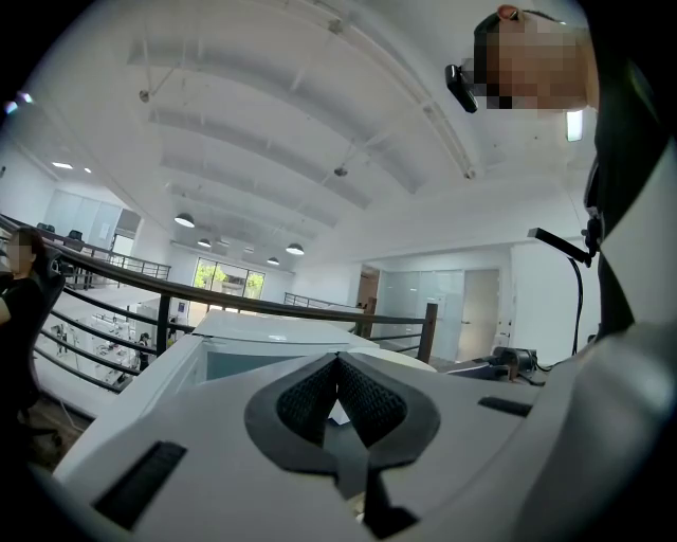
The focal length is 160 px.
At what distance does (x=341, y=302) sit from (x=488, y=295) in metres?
4.24

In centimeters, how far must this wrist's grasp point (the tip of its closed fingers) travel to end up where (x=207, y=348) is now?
32.7

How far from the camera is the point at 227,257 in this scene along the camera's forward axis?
606.4 centimetres

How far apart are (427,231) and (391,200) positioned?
56.70 inches

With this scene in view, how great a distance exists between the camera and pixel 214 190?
409.3 cm

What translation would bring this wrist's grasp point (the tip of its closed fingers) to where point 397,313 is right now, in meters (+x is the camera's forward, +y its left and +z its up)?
(5.106, -1.977, -1.360)

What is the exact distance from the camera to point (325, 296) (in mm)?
5705

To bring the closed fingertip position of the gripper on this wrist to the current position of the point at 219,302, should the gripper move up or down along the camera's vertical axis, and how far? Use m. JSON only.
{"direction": "down", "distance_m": 0.127}

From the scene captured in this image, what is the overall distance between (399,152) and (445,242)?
1.89 meters

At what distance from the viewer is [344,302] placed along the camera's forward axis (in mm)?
4986

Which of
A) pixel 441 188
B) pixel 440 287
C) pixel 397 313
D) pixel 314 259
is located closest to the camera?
pixel 441 188

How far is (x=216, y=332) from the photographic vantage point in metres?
0.30

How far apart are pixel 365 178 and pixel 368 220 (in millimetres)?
1200

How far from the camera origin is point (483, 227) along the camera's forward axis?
6.824ft

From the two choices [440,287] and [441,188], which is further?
[440,287]

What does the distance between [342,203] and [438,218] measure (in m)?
2.84

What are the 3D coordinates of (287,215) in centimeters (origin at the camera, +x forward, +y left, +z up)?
(545.3, 187.7, 207.2)

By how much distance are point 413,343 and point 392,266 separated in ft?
8.47

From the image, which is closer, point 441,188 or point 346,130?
point 346,130

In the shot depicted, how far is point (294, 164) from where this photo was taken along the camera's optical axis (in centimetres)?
325.0

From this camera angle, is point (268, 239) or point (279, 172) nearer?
point (279, 172)

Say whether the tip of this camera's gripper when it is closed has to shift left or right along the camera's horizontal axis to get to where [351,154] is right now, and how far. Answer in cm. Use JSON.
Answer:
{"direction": "right", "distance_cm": 24.6}

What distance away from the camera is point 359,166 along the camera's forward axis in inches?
124.65

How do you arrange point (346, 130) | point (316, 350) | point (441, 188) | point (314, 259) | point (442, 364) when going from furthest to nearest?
1. point (314, 259)
2. point (442, 364)
3. point (441, 188)
4. point (346, 130)
5. point (316, 350)

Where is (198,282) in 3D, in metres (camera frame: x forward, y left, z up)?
(5.501, 5.963, -0.400)

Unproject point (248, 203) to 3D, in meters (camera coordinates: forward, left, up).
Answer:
(4.868, 3.156, 2.392)

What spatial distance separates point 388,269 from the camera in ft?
18.65
